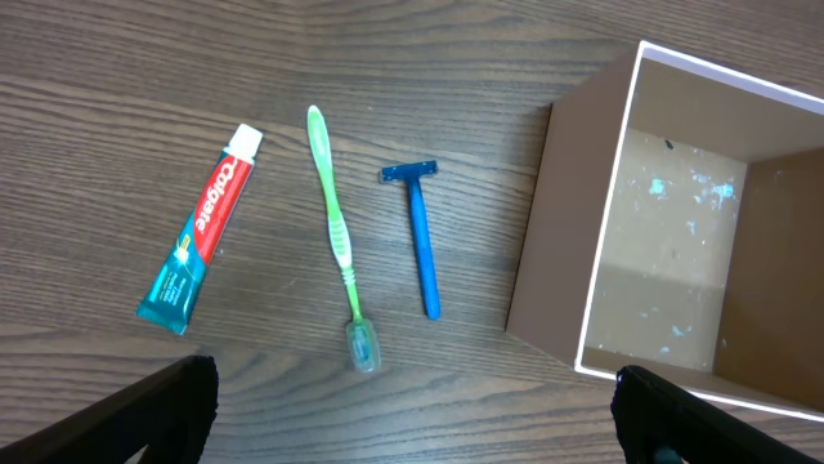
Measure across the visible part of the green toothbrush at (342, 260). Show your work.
Physical size ≈ 18.3 cm
Edges: (307, 114), (370, 372)
Apparent size = √((370 − 307)² + (372 − 114)²) = 266 px
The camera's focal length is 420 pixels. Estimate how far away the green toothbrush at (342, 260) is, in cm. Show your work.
Distance from the camera = focal length × physical size ÷ apparent size = 420 × 18.3 ÷ 266 = 28.9 cm
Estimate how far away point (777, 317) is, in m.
0.300
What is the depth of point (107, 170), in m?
0.280
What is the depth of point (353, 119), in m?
0.306
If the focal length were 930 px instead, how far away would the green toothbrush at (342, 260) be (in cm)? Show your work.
Distance from the camera = focal length × physical size ÷ apparent size = 930 × 18.3 ÷ 266 = 64.0 cm
